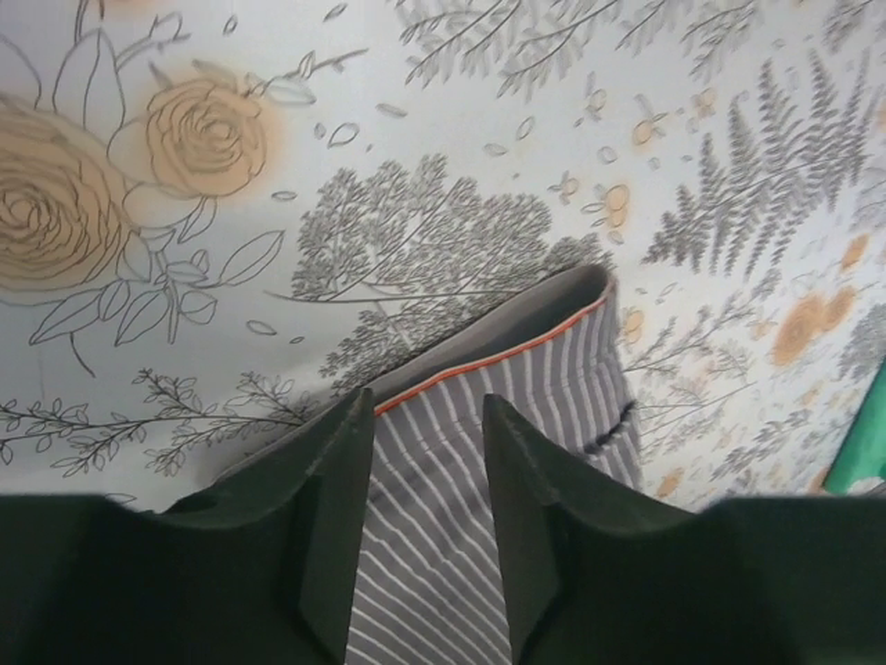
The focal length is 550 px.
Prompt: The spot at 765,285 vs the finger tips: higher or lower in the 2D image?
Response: Higher

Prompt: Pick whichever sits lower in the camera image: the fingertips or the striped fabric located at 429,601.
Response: The striped fabric located at 429,601

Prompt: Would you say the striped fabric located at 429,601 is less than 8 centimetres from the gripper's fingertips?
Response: No

